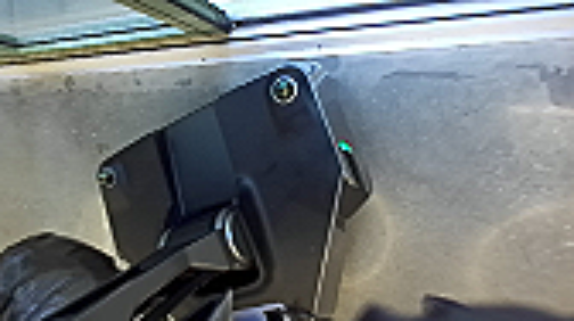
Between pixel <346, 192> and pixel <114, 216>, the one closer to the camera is pixel <346, 192>.
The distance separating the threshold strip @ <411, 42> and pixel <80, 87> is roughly 1.220 metres.
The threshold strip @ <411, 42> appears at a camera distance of 0.806 metres.
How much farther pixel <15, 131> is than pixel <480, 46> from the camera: 0.594 metres.
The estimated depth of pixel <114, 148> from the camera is 1.158 metres.
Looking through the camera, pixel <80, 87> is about 1.225 metres away.
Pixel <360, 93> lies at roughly 0.885 metres from the camera.
